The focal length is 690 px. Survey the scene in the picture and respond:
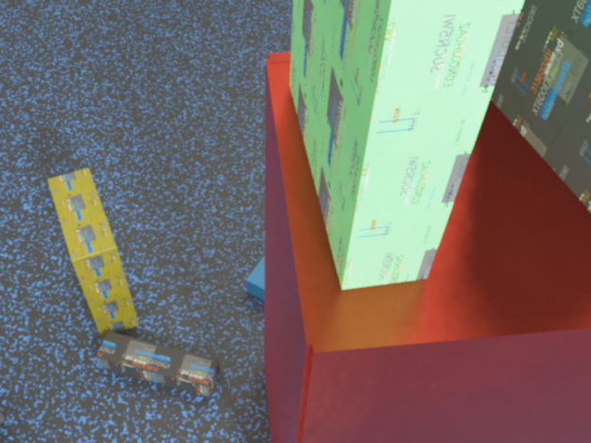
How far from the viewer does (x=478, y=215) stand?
0.488m

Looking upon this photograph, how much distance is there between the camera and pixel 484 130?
54.1 cm

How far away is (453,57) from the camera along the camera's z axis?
0.303 metres

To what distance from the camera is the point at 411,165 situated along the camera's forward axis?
1.172 feet

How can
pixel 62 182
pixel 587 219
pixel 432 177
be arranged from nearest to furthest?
pixel 432 177
pixel 587 219
pixel 62 182

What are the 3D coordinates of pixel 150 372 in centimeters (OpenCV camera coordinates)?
(-20.9, 21.9, 99.2)

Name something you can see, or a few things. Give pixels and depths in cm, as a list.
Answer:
- box [93, 251]: 90.4 cm

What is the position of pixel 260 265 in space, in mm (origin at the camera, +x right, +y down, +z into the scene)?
(-56, 71, 1114)

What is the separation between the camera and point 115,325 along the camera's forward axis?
1051 millimetres

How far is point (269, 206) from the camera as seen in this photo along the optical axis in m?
0.673

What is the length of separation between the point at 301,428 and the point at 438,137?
28.4cm

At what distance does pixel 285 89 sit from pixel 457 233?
0.617ft

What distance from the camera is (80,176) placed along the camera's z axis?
98.2cm

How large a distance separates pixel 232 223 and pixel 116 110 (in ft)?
1.220

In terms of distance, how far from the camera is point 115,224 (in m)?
1.196

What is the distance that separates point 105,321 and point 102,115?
1.628 feet

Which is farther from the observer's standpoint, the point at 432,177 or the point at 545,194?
the point at 545,194

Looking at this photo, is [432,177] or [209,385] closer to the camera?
[432,177]
